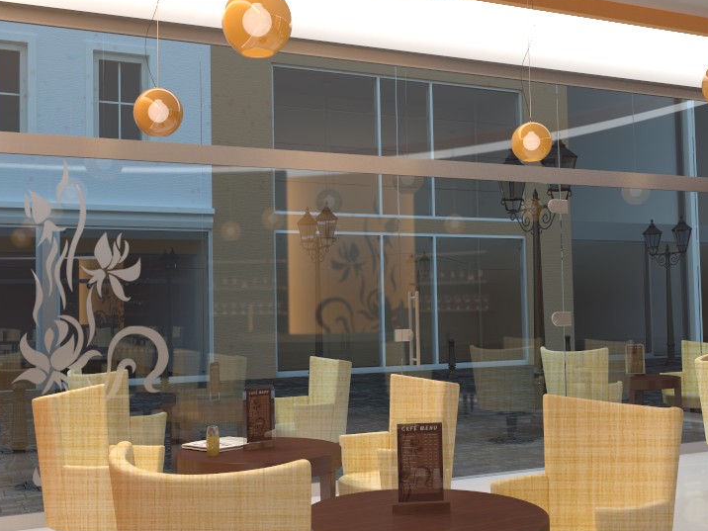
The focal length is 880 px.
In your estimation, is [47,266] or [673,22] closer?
[47,266]

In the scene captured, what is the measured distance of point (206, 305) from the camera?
6372 millimetres

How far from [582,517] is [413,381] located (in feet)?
5.40

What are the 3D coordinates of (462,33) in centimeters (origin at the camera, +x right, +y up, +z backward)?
(91, 195, -738)

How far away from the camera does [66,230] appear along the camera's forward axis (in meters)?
5.97

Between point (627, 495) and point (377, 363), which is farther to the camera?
point (377, 363)

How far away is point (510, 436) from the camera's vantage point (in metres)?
7.47

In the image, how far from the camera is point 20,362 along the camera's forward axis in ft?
19.0

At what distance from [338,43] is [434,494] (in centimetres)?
455

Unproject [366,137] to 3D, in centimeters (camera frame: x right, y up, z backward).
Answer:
(10, 102, -703)

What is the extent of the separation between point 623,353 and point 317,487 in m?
3.20

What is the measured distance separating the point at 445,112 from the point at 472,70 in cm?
46

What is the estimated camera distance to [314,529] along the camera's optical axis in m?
2.90

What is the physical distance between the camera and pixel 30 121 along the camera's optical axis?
5909mm

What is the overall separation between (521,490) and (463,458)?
357 cm

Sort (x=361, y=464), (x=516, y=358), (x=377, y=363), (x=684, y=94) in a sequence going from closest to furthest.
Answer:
(x=361, y=464) → (x=377, y=363) → (x=516, y=358) → (x=684, y=94)

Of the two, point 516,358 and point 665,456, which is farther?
point 516,358

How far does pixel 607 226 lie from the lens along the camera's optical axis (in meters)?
8.06

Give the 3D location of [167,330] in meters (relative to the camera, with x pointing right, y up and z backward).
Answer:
(-1.33, -0.47, -6.24)

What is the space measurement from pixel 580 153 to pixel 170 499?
21.2 feet

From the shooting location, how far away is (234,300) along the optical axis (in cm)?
647

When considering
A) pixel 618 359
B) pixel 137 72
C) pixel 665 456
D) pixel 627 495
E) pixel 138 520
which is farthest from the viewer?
pixel 618 359

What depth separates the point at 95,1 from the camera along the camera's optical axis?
6059 millimetres
